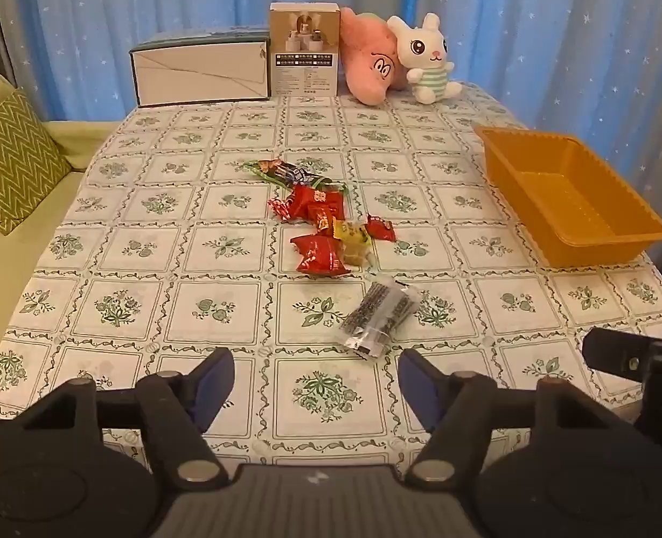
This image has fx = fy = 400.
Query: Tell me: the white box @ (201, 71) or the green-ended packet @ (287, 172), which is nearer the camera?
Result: The green-ended packet.
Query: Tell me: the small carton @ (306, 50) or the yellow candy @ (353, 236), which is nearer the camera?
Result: The yellow candy.
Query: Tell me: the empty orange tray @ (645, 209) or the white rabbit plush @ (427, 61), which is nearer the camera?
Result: The empty orange tray.
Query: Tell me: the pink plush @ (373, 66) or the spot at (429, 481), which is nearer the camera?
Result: The spot at (429, 481).
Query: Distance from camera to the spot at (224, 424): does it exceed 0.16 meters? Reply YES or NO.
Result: YES
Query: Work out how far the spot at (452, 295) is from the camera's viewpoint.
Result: Approximately 391 millimeters.
